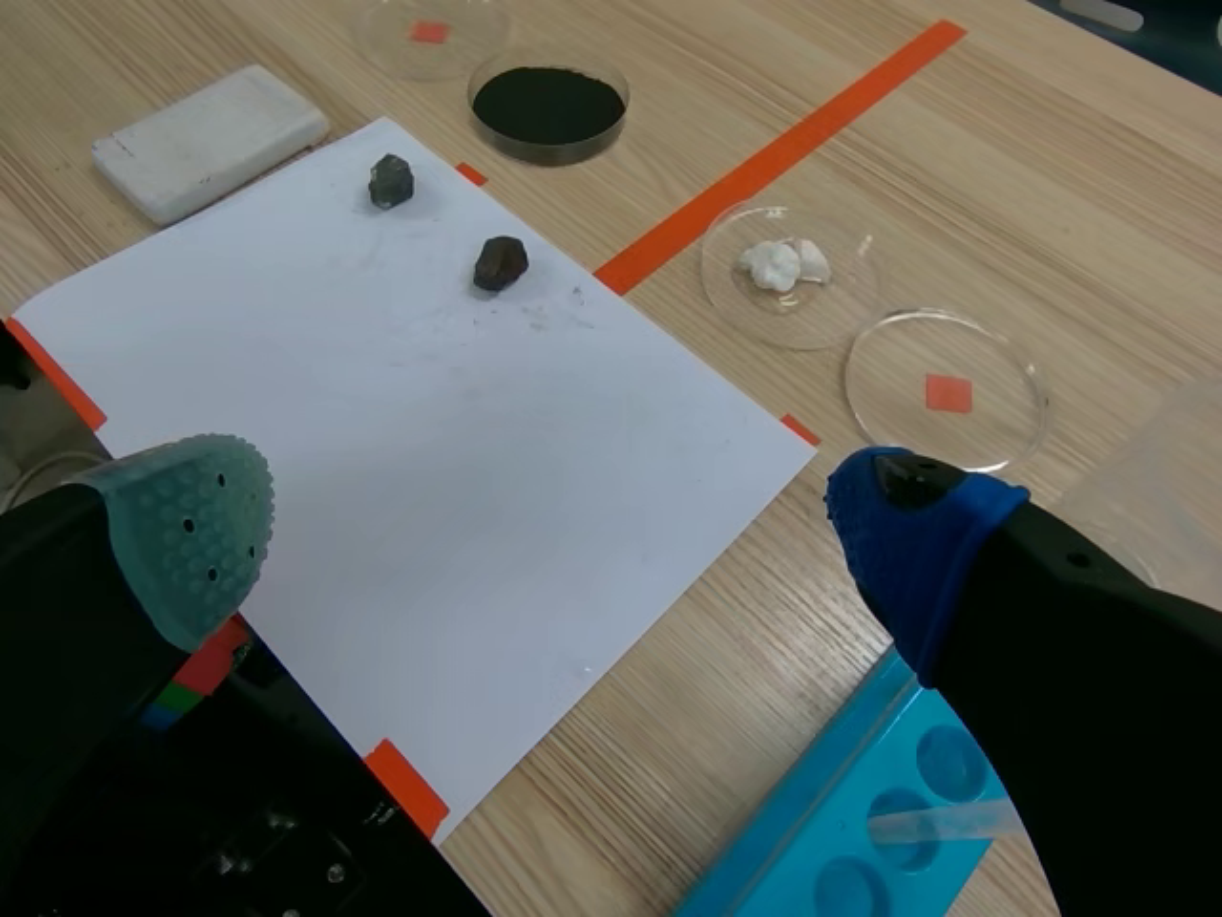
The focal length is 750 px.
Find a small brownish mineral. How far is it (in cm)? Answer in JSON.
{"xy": [503, 262], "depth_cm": 34.3}
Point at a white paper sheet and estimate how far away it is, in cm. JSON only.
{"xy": [516, 469], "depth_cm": 31.0}
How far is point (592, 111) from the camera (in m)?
0.413
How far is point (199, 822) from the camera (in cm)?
24.3
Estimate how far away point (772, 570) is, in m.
0.295
